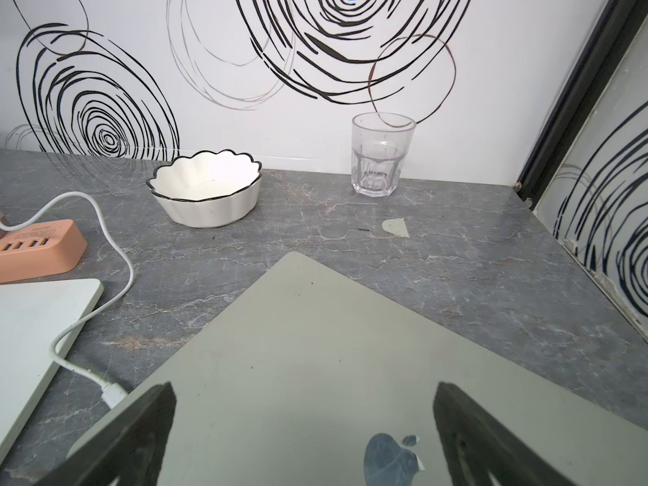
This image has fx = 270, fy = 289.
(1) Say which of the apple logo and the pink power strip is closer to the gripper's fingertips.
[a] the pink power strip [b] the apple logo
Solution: b
